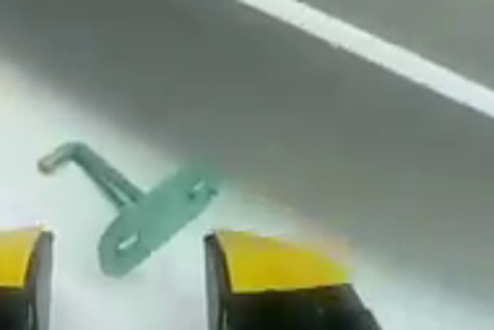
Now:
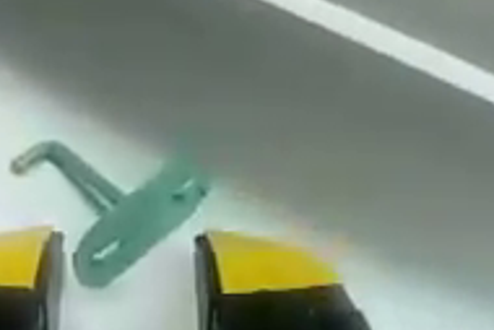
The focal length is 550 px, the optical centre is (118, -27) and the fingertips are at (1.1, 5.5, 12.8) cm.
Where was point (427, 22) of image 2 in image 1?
[426, 38]
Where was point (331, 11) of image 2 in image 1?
[336, 27]
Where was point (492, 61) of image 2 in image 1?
[489, 77]
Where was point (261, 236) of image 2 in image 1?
[270, 236]
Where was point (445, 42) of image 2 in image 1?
[444, 58]
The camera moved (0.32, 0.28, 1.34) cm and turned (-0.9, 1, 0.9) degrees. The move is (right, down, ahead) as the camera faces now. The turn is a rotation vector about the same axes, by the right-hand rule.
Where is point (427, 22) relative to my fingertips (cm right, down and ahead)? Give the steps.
In image 1: (426, 38)
Lens distortion: too large to triangulate
Depth by eye: about 16.8 cm
Right of the camera: about 10.7 cm
Down from the camera: about 1.7 cm
Offset = (right, down, depth) - fingertips = (10.7, 1.7, 16.8) - (1.1, 5.5, 12.8) = (9.6, -3.8, 4.0) cm
Between the fingers? no
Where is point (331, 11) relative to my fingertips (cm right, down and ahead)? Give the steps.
In image 1: (336, 27)
Lens distortion: too large to triangulate
Depth by eye: about 19.2 cm
Right of the camera: about 7.8 cm
Down from the camera: about 1.4 cm
Offset = (right, down, depth) - fingertips = (7.8, 1.4, 19.2) - (1.1, 5.5, 12.8) = (6.7, -4.1, 6.4) cm
Between the fingers? no
